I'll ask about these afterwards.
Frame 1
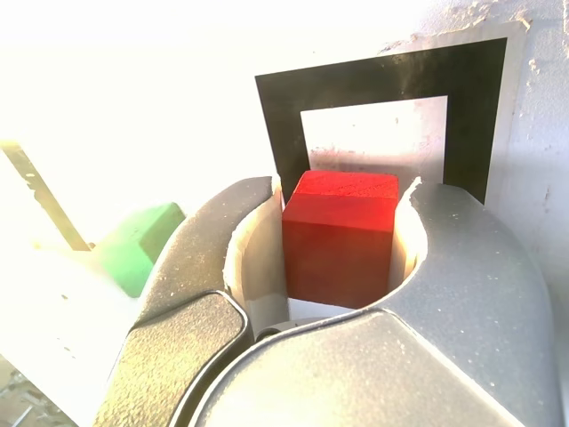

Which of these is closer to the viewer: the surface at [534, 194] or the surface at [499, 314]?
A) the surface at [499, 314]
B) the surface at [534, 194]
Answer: A
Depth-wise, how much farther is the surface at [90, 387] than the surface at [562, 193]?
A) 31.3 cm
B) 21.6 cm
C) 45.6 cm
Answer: A
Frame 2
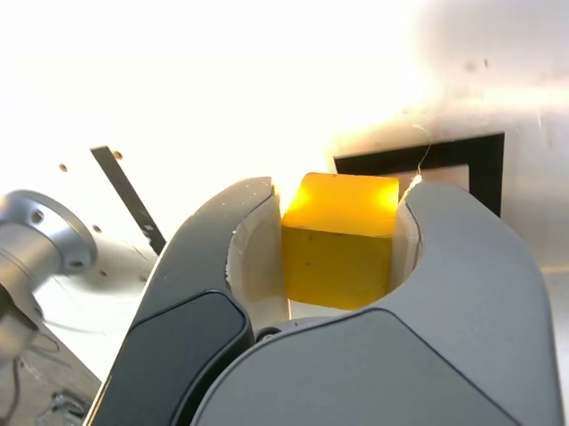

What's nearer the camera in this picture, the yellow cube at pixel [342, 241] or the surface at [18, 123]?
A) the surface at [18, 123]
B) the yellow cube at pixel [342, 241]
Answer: B
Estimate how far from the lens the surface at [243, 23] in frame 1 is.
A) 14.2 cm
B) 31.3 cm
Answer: A
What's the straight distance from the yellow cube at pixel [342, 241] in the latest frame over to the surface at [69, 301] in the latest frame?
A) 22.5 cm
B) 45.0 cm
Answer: B
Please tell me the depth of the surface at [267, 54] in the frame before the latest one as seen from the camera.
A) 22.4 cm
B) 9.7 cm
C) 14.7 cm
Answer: C
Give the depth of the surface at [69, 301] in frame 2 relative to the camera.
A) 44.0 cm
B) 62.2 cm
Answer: A
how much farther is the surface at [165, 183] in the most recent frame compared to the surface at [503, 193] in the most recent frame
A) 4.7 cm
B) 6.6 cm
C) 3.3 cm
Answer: B
